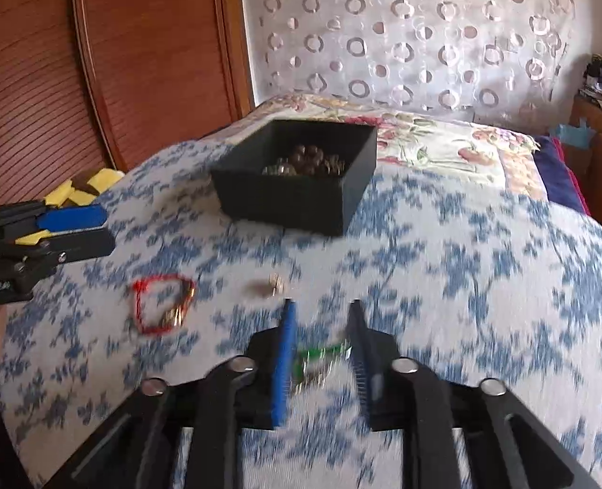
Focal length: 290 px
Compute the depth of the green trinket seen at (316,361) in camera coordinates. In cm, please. 16.8 cm
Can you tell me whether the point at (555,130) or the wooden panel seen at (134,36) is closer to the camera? the wooden panel seen at (134,36)
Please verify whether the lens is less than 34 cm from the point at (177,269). yes
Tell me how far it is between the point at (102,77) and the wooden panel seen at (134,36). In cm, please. 20.2 cm
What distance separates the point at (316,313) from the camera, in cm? 19.5 cm
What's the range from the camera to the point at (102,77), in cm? 67.1 cm
